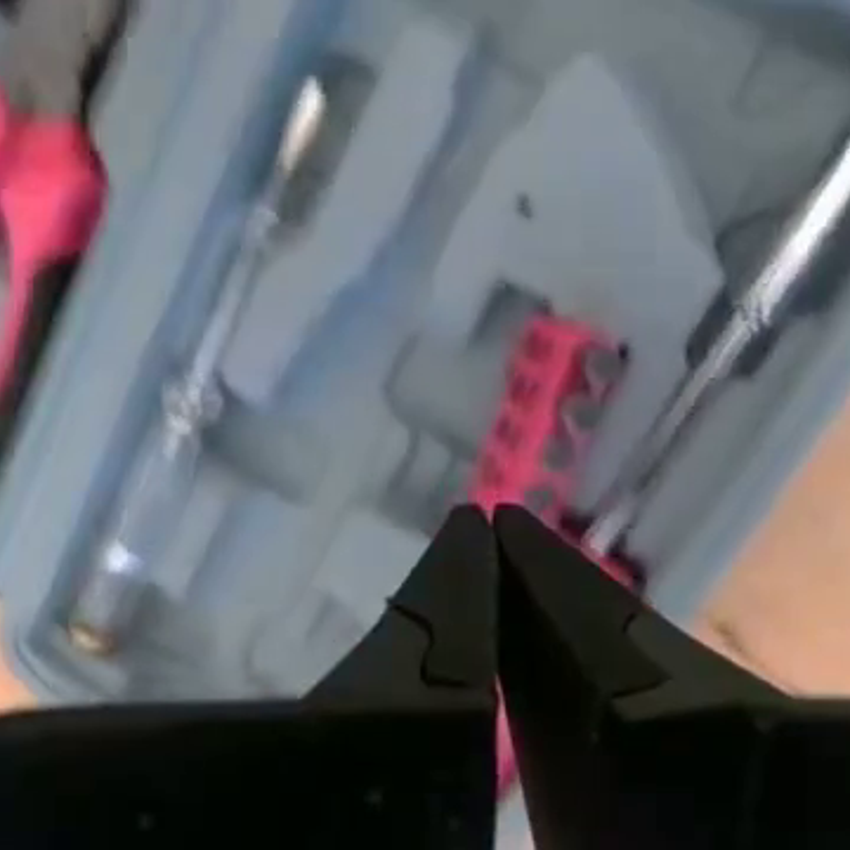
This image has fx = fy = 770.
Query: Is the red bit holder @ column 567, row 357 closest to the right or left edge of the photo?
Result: right
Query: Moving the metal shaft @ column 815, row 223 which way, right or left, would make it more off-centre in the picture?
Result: right
